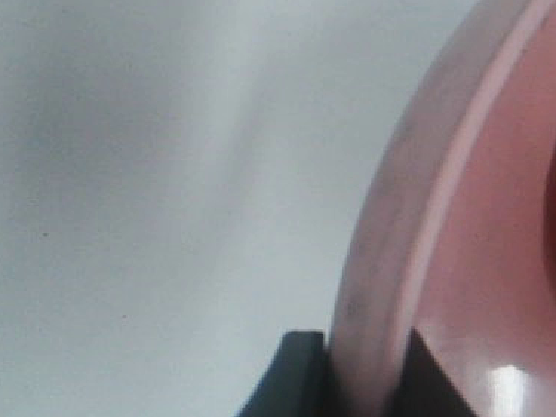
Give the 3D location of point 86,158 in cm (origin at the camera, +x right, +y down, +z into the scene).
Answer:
(-5.5, -1.5, 22.0)

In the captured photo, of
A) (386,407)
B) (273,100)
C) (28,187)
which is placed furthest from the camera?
(273,100)

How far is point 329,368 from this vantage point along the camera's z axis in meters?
0.10

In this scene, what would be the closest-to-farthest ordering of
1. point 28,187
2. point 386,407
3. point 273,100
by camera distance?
point 386,407
point 28,187
point 273,100

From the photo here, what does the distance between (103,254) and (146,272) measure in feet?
0.05

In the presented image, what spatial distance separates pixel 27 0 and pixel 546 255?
0.15m

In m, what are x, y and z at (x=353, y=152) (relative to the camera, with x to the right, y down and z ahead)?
(0.028, -0.021, 0.275)

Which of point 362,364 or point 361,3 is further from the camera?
point 361,3

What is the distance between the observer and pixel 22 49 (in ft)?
0.68

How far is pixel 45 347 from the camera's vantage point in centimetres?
21.9

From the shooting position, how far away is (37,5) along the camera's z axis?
209mm

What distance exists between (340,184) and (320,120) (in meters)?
0.03

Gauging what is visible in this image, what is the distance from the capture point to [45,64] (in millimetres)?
211

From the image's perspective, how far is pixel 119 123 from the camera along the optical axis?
225mm

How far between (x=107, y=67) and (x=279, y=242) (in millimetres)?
83

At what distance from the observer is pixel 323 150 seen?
0.27 m

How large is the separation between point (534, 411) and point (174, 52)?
148mm

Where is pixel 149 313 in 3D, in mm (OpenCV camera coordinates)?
(-40, 33, 235)

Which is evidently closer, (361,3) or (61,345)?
(61,345)

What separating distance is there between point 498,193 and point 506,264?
0.58 inches

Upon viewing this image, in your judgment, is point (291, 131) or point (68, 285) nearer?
point (68, 285)

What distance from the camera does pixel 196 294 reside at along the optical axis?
0.799 ft

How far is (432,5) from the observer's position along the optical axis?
289 millimetres
